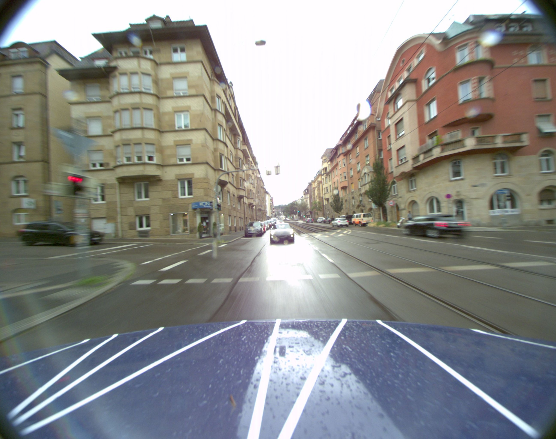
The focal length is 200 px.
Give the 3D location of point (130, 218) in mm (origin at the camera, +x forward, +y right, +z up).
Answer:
(18299, -13939, 260)

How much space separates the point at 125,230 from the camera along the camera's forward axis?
18.3 m

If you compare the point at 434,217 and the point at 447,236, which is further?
the point at 434,217

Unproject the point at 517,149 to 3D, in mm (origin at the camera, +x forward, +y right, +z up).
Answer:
(17340, 21207, 6441)

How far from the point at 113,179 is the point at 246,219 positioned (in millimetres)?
20957

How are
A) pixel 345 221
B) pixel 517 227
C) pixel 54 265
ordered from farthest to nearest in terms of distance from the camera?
pixel 345 221, pixel 517 227, pixel 54 265

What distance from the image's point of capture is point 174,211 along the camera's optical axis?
18.2 m

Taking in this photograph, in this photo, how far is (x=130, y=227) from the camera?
719 inches

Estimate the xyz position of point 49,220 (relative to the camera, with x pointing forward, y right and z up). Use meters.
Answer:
(18.70, -21.99, 0.16)

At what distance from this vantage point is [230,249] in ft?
39.4

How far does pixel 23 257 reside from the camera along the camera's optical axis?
32.2 feet

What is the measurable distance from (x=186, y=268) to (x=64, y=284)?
312cm

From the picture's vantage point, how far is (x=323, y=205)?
75946mm

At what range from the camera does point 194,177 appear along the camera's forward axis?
59.8ft

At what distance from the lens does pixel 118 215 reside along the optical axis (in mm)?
18184

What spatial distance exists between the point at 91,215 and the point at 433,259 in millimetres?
25856

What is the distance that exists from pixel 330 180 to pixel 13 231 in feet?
204

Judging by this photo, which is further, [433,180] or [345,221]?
[345,221]

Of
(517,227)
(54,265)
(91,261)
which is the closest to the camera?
(54,265)

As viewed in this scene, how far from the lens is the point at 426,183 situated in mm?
21789

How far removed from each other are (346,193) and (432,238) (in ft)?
125

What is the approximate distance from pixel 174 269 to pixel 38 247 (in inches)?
530

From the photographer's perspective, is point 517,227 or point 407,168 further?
point 407,168
